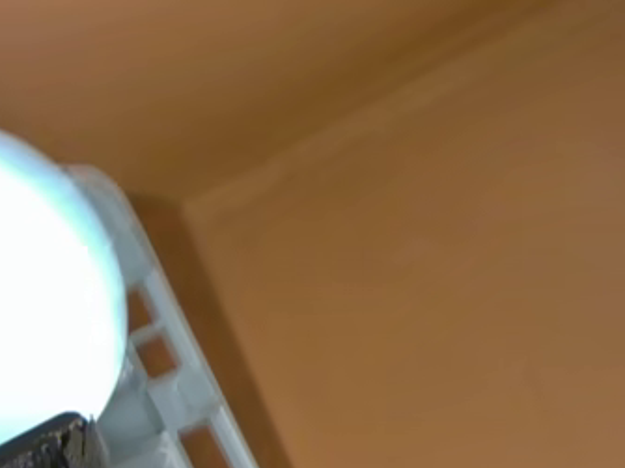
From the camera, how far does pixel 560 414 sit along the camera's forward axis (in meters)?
0.56

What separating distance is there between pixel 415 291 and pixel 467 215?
93 millimetres

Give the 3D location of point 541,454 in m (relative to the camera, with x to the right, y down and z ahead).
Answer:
(0.221, 0.212, 0.564)

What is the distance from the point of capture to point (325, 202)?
632 mm

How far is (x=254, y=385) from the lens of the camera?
2.147 feet

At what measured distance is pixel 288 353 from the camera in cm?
64.8

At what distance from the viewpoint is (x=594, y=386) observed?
0.55 metres

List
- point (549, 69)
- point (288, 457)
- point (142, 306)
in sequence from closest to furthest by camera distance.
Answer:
point (142, 306)
point (549, 69)
point (288, 457)

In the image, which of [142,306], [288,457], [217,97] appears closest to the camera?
[142,306]

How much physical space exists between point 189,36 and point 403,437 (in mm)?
431

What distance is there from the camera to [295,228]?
0.64 meters

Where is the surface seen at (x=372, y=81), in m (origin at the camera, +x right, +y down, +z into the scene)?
(0.058, -0.147, 0.575)

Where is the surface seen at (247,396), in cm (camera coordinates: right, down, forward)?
(-6.5, 16.5, 63.2)

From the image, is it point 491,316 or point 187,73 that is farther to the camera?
point 491,316

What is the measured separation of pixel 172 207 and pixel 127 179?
0.10 meters

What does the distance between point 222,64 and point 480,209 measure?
285mm

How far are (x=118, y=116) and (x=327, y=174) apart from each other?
0.790 ft

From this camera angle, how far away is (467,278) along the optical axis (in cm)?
58.5

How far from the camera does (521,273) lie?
1.865ft

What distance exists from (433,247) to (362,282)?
0.08m

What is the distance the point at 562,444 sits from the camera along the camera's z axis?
0.56 meters

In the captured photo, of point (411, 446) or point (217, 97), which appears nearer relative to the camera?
point (217, 97)

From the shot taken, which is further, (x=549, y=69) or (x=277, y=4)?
(x=549, y=69)
